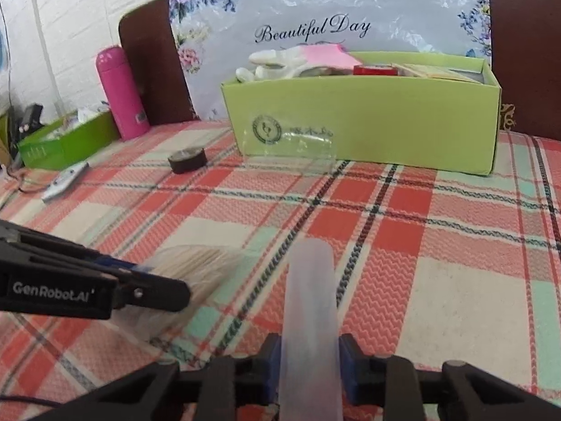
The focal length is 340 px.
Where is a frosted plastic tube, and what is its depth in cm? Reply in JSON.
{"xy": [311, 388], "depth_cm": 12.0}
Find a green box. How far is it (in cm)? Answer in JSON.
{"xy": [406, 120], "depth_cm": 27.5}
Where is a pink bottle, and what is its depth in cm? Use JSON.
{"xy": [112, 65], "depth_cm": 46.7}
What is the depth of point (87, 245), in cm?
29.3
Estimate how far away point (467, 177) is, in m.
0.283
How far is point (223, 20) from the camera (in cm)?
41.0
